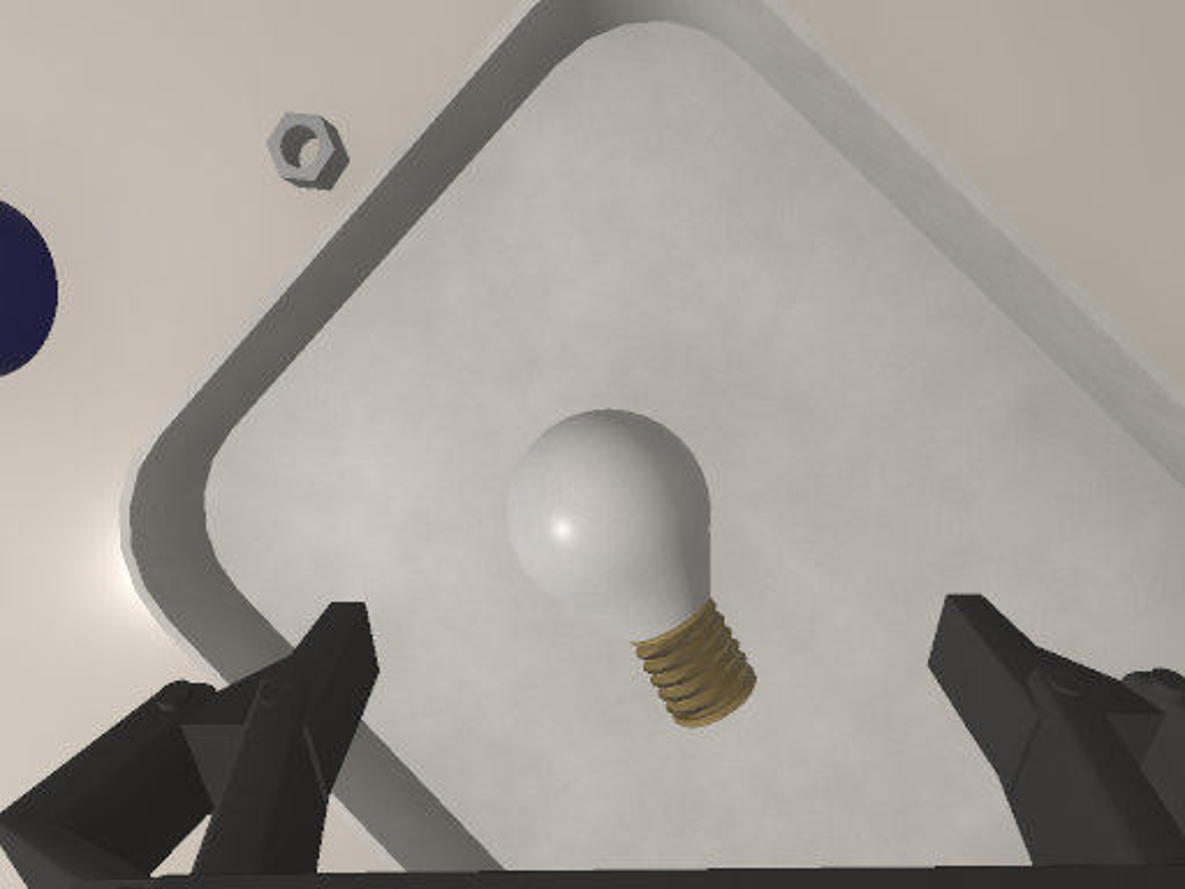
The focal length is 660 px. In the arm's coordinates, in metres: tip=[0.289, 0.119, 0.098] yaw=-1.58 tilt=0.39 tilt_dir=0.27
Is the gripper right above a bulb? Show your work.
Bulb: at (630, 552)
Going straight down, the gripper lands at: (657, 583)
Offset right in the image ≈ -0.006 m
Offset up in the image ≈ 0.009 m
Image right, in the arm's axes = (cos(yaw), sin(yaw)) = (cos(-1.58), sin(-1.58)) = (-0.009, -1.000)
Image up, in the arm's axes = (-sin(yaw), cos(yaw)) = (1.000, -0.009)
Move = offset right · image right + offset up · image up = -0.006 · (-0.009, -1.000) + 0.009 · (1.000, -0.009) = (0.009, 0.006) m
Goal = tip + move = (0.289, 0.119) + (0.009, 0.006) = (0.298, 0.125) m
Length of the move = √(0.009² + 0.006²) = 0.011 m
Lined up (within 0.02 m)? 0.011 < 0.02, so yes
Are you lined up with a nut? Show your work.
Nut: at (292, 147)
Going straight down, the gripper lands at: (657, 583)
Offset right in the image ≈ -0.113 m
Offset up in the image ≈ 0.124 m
Image right, in the arm's axes = (cos(yaw), sin(yaw)) = (cos(-1.58), sin(-1.58)) = (-0.009, -1.000)
Image up, in the arm's axes = (-sin(yaw), cos(yaw)) = (1.000, -0.009)
Move = offset right · image right + offset up · image up = -0.113 · (-0.009, -1.000) + 0.124 · (1.000, -0.009) = (0.125, 0.112) m
Goal = tip + move = (0.289, 0.119) + (0.125, 0.112) = (0.414, 0.231) m
Length of the move = √(0.125² + 0.112²) = 0.168 m
Lined up (within 0.02 m)? 0.168 ≥ 0.02, so no
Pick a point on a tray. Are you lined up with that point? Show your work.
Tray: at (804, 397)
Going straight down, the gripper lands at: (657, 583)
Offset right in the image ≈ 0.043 m
Offset up in the image ≈ 0.043 m
Image right, in the arm's axes = (cos(yaw), sin(yaw)) = (cos(-1.58), sin(-1.58)) = (-0.009, -1.000)
Image up, in the arm's axes = (-sin(yaw), cos(yaw)) = (1.000, -0.009)
Move = offset right · image right + offset up · image up = 0.043 · (-0.009, -1.000) + 0.043 · (1.000, -0.009) = (0.043, -0.043) m
Goal = tip + move = (0.289, 0.119) + (0.043, -0.043) = (0.332, 0.076) m
Length of the move = √(0.043² + (-0.043)²) = 0.061 m
Lined up (within 0.02 m)? 0.061 ≥ 0.02, so no
